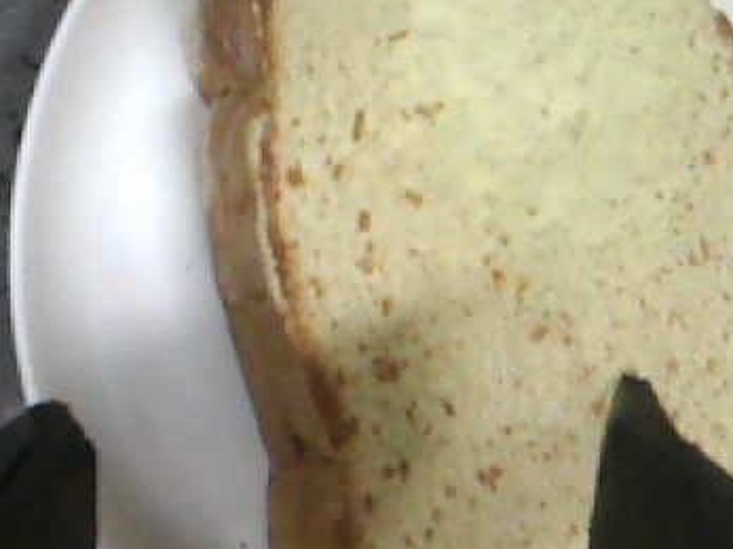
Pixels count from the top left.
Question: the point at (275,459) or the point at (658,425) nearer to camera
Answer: point at (658,425)

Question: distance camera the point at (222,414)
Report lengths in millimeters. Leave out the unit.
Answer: 187

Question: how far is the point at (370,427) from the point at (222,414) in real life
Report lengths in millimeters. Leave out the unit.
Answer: 35

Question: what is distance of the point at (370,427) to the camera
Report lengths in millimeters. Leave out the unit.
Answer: 164

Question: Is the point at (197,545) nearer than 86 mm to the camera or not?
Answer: no

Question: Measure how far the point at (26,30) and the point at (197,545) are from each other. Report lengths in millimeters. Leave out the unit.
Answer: 94

